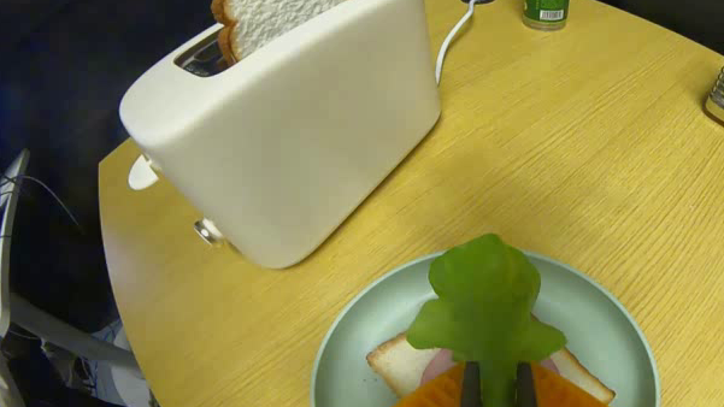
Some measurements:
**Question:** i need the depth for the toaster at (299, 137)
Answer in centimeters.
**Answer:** 24.2

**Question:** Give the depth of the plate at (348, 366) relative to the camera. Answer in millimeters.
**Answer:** 222

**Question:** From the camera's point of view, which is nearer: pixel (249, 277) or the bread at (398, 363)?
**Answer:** bread at (398, 363)

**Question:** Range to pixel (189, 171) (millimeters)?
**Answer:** 205

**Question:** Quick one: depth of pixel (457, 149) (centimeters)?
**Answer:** 34.3

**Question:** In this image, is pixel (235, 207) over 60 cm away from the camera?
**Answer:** no

